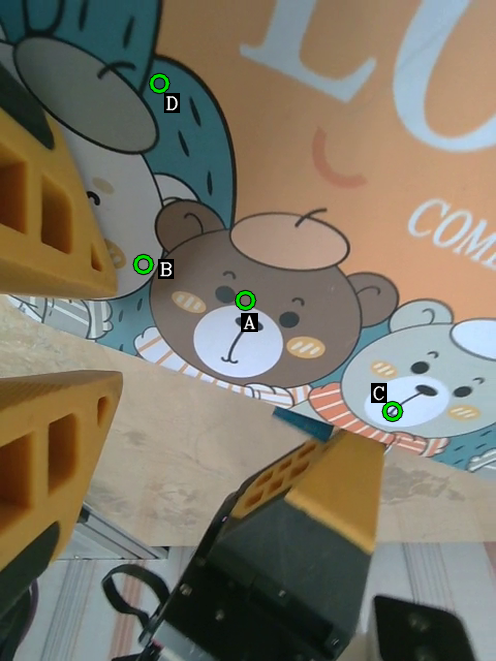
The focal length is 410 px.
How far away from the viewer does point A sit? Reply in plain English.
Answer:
I'd say 0.095 m.
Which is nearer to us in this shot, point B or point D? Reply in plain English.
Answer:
Point D is closest.
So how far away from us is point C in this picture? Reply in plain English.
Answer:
Looks like 0.115 m.
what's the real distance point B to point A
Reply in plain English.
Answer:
Roughly 0.025 m in a straight line.
